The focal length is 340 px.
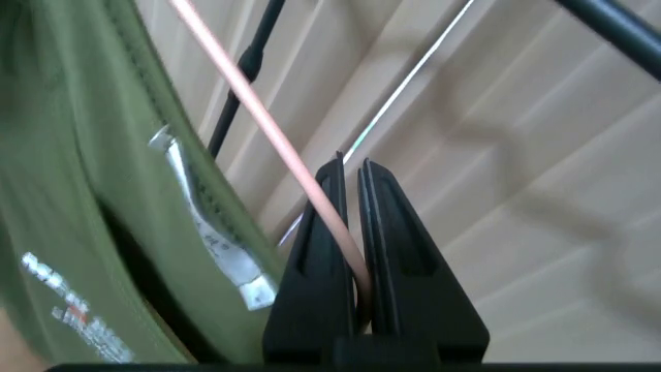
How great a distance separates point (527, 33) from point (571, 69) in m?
0.074

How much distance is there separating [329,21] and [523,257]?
0.530 metres

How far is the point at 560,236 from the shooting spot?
21.05 inches

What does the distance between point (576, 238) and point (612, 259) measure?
0.058 metres

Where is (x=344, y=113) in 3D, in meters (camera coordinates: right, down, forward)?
(0.031, -0.138, 0.636)

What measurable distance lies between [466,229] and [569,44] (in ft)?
1.082

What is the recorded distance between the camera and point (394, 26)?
1.695 ft

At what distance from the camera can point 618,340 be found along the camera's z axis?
0.558 meters

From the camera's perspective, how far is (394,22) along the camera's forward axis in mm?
512

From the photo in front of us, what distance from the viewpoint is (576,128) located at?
0.457m

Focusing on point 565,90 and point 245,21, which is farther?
point 245,21

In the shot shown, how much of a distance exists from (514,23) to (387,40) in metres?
0.180

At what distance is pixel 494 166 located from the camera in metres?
0.540

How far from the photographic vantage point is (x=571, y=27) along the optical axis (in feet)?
1.358

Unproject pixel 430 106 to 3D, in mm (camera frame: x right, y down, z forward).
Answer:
(168, -130, 550)

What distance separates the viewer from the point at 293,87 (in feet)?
2.198

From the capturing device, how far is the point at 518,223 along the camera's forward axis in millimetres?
560

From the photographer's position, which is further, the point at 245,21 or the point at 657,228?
the point at 245,21

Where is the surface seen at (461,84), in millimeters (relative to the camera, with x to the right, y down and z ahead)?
(203, -155, 509)

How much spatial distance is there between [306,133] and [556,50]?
44.3 centimetres
